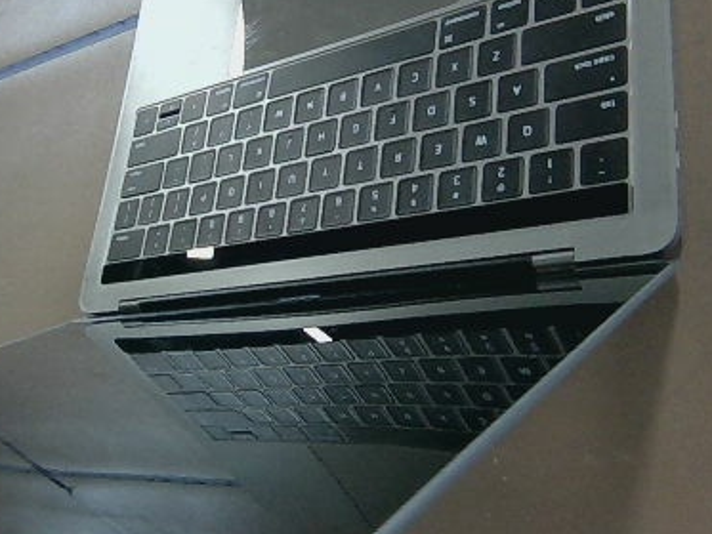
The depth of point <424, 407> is 21.2 centimeters.
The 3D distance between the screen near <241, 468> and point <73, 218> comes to 32.6 centimeters.
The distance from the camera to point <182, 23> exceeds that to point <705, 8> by 17.3 centimeters.
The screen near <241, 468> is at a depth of 21.5 centimeters.
